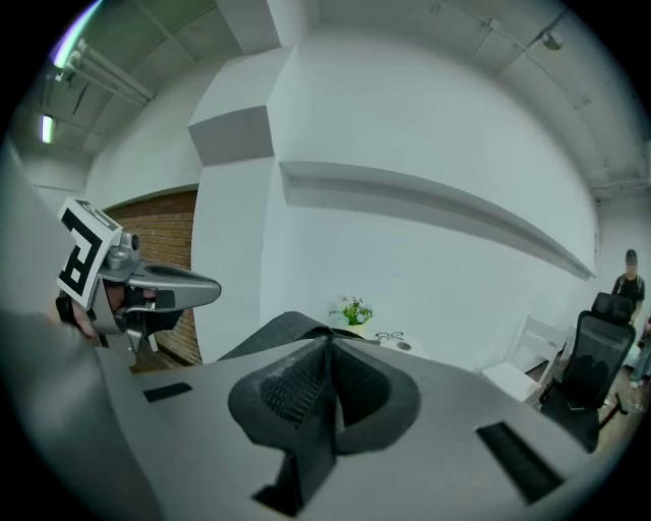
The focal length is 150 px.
**How far apart are the spot at [269, 268] and the spot at [395, 148] in real space, point to point?**
30.9in.

**Tell me the distance between the camera and the spot at [431, 315].**
30.1in.

**How far away does the spot at [209, 170] sit from the point where this was shot?**
23.3in.

**I'd like the distance from the camera to the spot at [395, 148].**
21.5in.

**Could you estimate how far the spot at [269, 268] is from the camera?**
27.0in.

**distance from camera to the spot at [409, 169]?**
21.6in.

